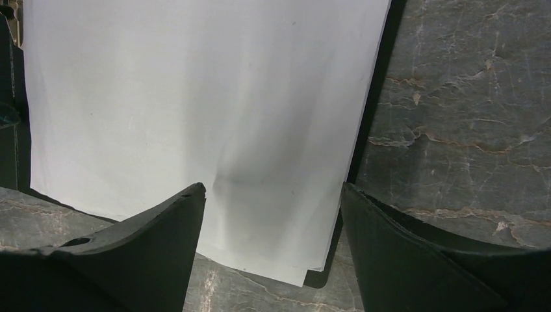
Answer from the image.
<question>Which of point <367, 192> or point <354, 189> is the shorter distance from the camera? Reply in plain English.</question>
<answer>Point <354, 189> is closer to the camera.</answer>
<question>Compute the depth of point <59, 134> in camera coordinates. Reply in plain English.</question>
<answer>The camera is 19.0 centimeters from point <59, 134>.</answer>
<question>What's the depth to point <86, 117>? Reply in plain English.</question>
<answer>18.1 centimeters, roughly.</answer>
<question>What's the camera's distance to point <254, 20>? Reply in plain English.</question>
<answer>Estimated at 14.7 centimeters.</answer>
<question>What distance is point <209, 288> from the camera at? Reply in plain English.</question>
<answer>Point <209, 288> sits about 19.2 centimeters away.</answer>
